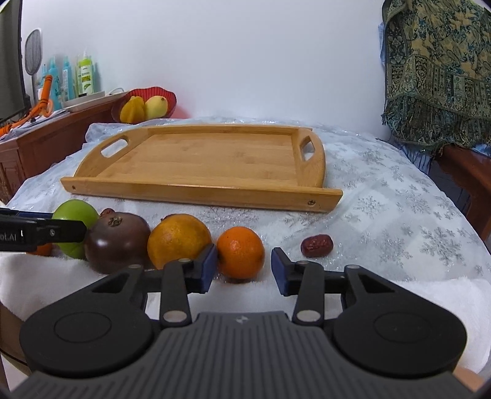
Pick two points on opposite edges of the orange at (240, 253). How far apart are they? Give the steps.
Actual span ≈ 3.5 cm
Opposite edges: (238, 226), (243, 279)
Apparent span = √((243 − 238)² + (279 − 226)²) = 53 px
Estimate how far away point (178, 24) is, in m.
0.615
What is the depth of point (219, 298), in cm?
14.7
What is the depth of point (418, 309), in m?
0.049
